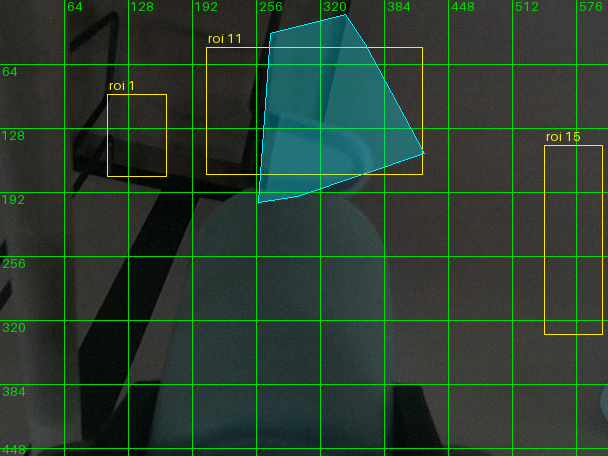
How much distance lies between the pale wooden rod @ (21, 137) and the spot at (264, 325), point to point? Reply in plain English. Somewhere around 2.6 inches.
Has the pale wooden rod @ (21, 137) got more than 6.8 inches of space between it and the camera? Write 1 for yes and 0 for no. 0
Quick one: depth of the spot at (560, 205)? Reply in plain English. The depth is 12.4 inches.
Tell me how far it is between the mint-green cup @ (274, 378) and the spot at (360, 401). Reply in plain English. Looks like 0.8 inches.
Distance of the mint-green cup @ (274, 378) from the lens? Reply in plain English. 5.0 inches or so.
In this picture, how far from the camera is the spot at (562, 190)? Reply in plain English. About 12.2 inches from the camera.
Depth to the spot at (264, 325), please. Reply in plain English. I'd estimate 5.5 inches.
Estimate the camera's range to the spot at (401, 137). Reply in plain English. Close to 11.7 inches.
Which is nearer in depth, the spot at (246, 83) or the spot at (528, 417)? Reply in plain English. I'd say the spot at (246, 83).
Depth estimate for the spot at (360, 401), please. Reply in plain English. 5.1 inches or so.
